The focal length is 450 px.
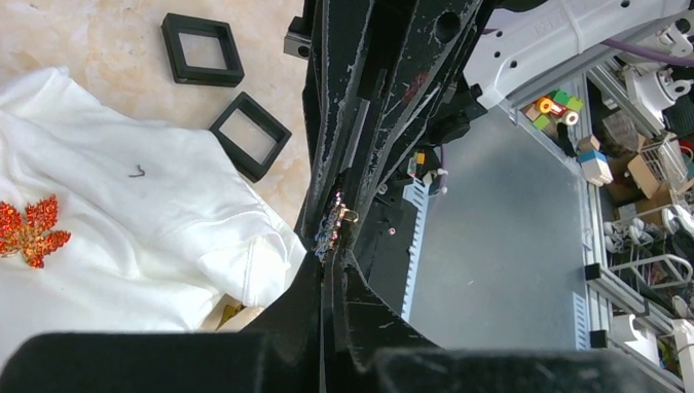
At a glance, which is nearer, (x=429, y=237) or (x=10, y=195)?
(x=10, y=195)

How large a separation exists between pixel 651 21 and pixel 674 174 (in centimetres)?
304.1

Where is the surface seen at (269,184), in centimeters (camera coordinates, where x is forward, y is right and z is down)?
(46.4, -8.1, -1.2)

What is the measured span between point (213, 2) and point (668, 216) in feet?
9.325

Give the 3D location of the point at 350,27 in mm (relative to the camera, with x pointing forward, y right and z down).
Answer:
(140, 1, -53)

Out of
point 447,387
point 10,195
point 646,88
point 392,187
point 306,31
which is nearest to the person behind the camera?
point 447,387

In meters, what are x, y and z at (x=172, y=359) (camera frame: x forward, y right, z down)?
(0.032, -0.013, 0.012)

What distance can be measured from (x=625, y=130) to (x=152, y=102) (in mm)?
1549

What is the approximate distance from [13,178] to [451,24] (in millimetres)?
274

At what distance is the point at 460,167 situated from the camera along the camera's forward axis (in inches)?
26.92

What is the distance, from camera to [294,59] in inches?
21.87

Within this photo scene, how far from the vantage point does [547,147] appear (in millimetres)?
896

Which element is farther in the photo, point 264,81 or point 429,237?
point 429,237

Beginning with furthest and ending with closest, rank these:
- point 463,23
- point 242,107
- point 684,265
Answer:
point 684,265 → point 242,107 → point 463,23

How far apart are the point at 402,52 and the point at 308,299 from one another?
84 millimetres

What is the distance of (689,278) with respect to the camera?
91.30 inches

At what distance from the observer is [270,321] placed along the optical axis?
0.086 m

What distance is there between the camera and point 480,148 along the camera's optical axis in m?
0.740

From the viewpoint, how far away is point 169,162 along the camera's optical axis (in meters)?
0.347

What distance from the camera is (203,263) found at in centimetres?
32.3

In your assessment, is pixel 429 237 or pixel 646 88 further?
pixel 646 88

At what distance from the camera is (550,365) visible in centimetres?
3.3

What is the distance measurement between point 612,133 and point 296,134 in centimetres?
133.2
